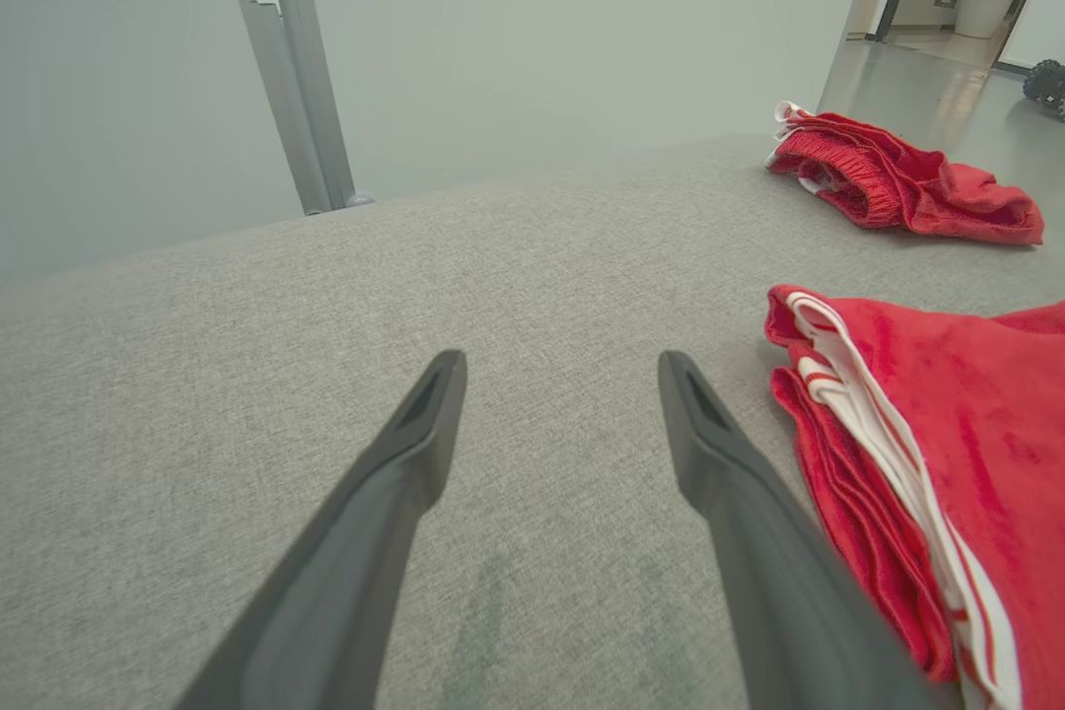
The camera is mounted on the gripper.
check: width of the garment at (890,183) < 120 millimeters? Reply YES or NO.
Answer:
YES
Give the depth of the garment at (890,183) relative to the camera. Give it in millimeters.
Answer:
Roughly 320 millimeters from the viewpoint.
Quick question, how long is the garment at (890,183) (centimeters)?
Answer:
Maybe 19.8 centimeters.
